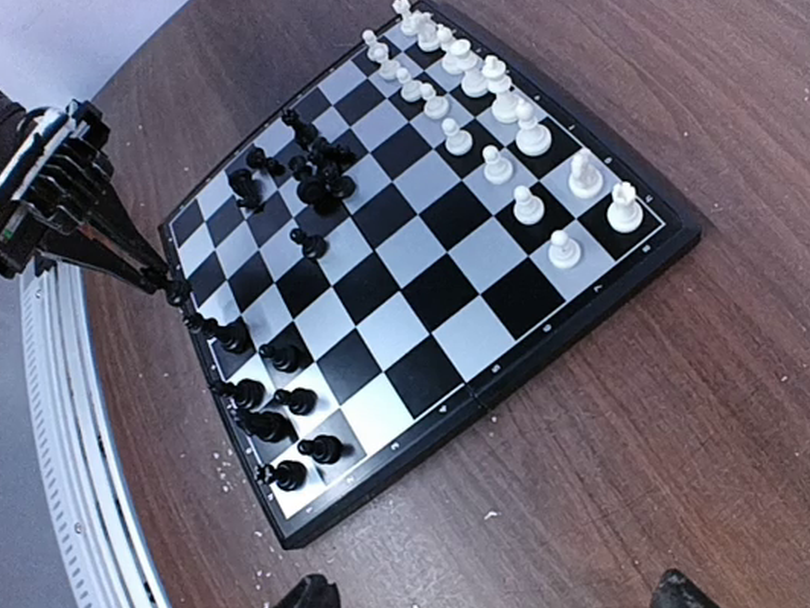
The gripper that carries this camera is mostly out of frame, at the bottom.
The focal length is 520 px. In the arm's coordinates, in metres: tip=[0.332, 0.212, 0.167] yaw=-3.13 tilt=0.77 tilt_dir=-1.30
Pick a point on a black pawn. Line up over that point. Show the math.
Black pawn: at (322, 450)
Spot straight below the gripper: (572, 535)
Error right in the image ≈ -0.126 m
Error up in the image ≈ 0.043 m
Image right, in the arm's axes = (cos(yaw), sin(yaw)) = (cos(-3.13), sin(-3.13)) = (-1.000, -0.012)
Image up, in the arm's axes = (-sin(yaw), cos(yaw)) = (0.012, -1.000)
Move = error right × image right + error up × image up = -0.126 × (-1.000, -0.012) + 0.043 × (0.012, -1.000) = (0.127, -0.041) m
New position = tip + move = (0.332, 0.212) + (0.127, -0.041) = (0.459, 0.171) m
Distance to move = √(0.127² + (-0.041)²) = 0.133 m
Lined up before the move (within 0.02 m)? 0.133 ≥ 0.02, so no
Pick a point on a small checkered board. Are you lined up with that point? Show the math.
Small checkered board: at (434, 305)
Spot straight below the gripper: (572, 535)
Error right in the image ≈ -0.064 m
Error up in the image ≈ 0.119 m
Image right, in the arm's axes = (cos(yaw), sin(yaw)) = (cos(-3.13), sin(-3.13)) = (-1.000, -0.012)
Image up, in the arm's axes = (-sin(yaw), cos(yaw)) = (0.012, -1.000)
Move = error right × image right + error up × image up = -0.064 × (-1.000, -0.012) + 0.119 × (0.012, -1.000) = (0.065, -0.118) m
New position = tip + move = (0.332, 0.212) + (0.065, -0.118) = (0.397, 0.094) m
Distance to move = √(0.065² + (-0.118)²) = 0.135 m
Lined up (within 0.02 m)? 0.135 ≥ 0.02, so no
